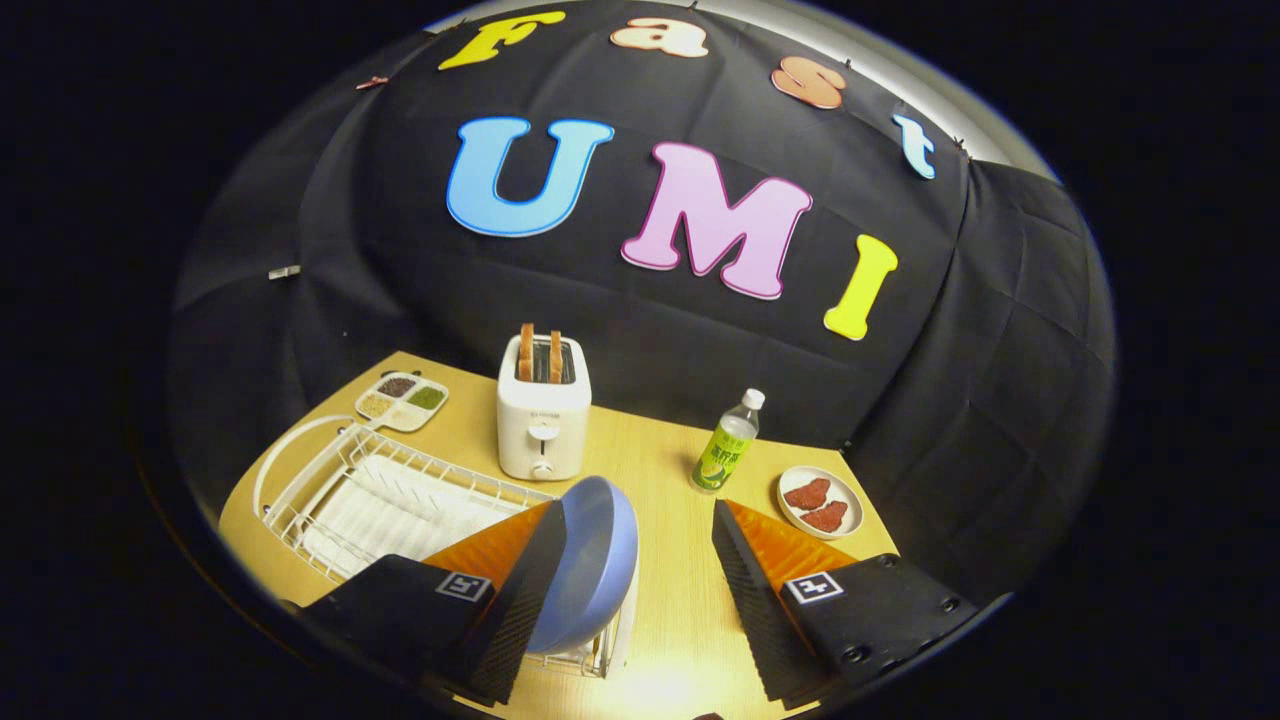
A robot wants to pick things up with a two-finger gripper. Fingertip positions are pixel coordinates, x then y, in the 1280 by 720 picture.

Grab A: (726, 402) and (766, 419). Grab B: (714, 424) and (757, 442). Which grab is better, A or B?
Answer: A

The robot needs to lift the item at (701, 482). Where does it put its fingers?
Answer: [[726, 403], [767, 417]]

